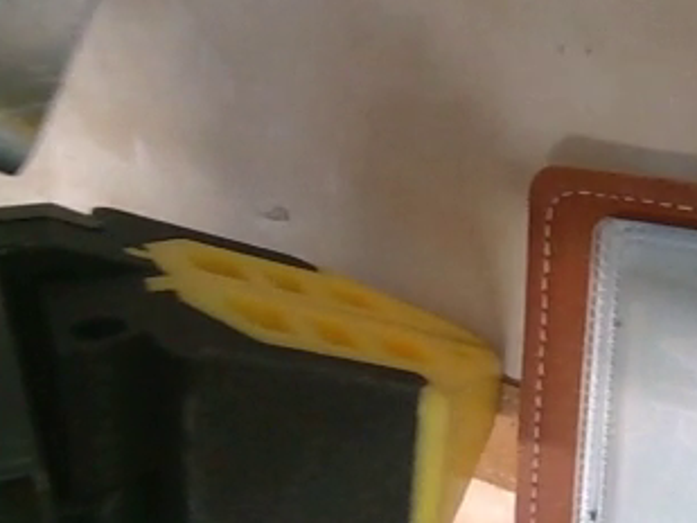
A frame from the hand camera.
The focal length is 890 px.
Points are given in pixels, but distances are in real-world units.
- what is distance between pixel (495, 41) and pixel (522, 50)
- approx. 5mm
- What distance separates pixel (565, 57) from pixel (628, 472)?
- approx. 68mm
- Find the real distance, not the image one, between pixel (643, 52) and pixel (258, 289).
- approx. 67mm
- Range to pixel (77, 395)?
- approx. 104mm
